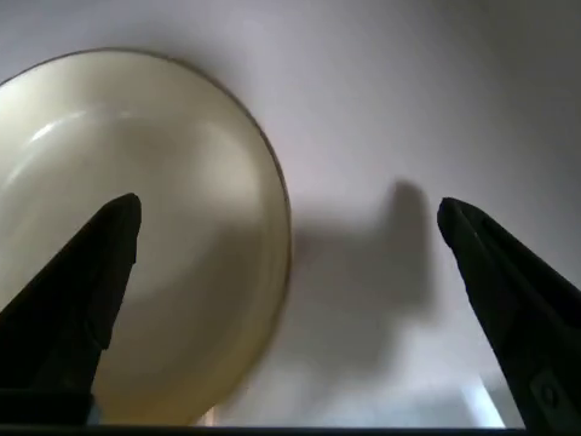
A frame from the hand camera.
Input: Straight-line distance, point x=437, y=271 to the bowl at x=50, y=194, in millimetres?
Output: About 172 millimetres
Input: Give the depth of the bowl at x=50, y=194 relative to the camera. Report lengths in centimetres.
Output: About 17.4 centimetres
